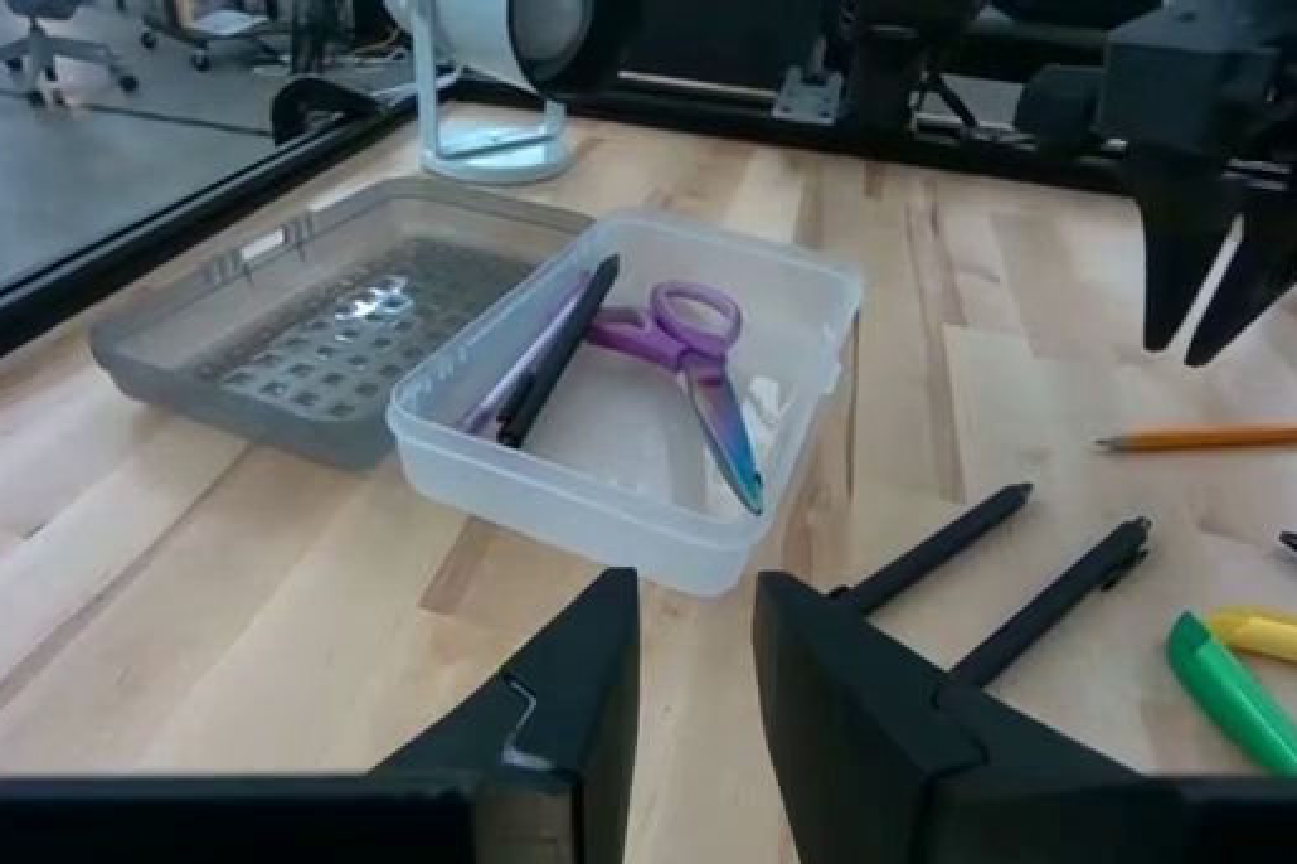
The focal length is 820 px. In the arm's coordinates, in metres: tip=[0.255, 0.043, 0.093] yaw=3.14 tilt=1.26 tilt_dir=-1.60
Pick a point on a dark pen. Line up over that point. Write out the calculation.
Dark pen: pixel (1116, 552)
Where the gripper would land: below the image
Gap right in the image ≈ 0.172 m
Gap up in the image ≈ 0.131 m
Image right, in the arm's axes = (cos(yaw), sin(yaw)) = (cos(3.14), sin(3.14)) = (-1.000, 0.002)
Image up, in the arm's axes = (-sin(yaw), cos(yaw)) = (-0.002, -1.000)
Move = gap right × image right + gap up × image up = 0.172 × (-1.000, 0.002) + 0.131 × (-0.002, -1.000) = (-0.172, -0.131) m
New position = tip + move = (0.255, 0.043) + (-0.172, -0.131) = (0.083, -0.088) m
Length of the move = √((-0.172)² + (-0.131)²) = 0.216 m
Lined up before moving (within 0.02 m)? 0.216 ≥ 0.02, so no
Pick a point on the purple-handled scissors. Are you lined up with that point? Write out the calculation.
Purple-handled scissors: pixel (653, 331)
Where the gripper would land: below the image
Gap right in the image ≈ 0.009 m
Gap up in the image ≈ 0.243 m
Image right, in the arm's axes = (cos(yaw), sin(yaw)) = (cos(3.14), sin(3.14)) = (-1.000, 0.002)
Image up, in the arm's axes = (-sin(yaw), cos(yaw)) = (-0.002, -1.000)
Move = gap right × image right + gap up × image up = 0.009 × (-1.000, 0.002) + 0.243 × (-0.002, -1.000) = (-0.009, -0.243) m
New position = tip + move = (0.255, 0.043) + (-0.009, -0.243) = (0.246, -0.200) m
Length of the move = √((-0.009)² + (-0.243)²) = 0.243 m
Lined up (within 0.02 m)? 0.243 ≥ 0.02, so no
